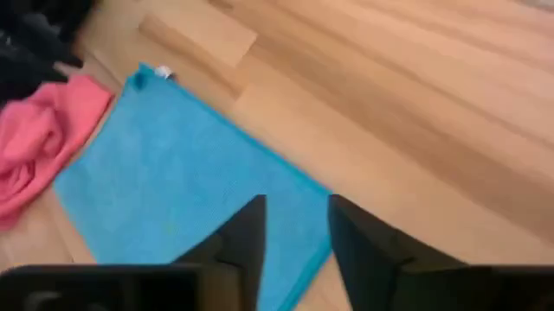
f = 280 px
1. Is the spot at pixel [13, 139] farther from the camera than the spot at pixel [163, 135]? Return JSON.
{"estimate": true}
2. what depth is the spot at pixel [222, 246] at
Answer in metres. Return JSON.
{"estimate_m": 0.065}
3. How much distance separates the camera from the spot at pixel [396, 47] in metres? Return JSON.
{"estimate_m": 0.214}
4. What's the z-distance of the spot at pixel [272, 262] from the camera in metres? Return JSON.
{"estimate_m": 0.218}
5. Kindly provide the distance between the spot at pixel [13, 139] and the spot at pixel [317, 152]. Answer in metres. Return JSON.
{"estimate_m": 0.405}
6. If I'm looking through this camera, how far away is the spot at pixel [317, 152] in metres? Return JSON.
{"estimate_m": 0.223}
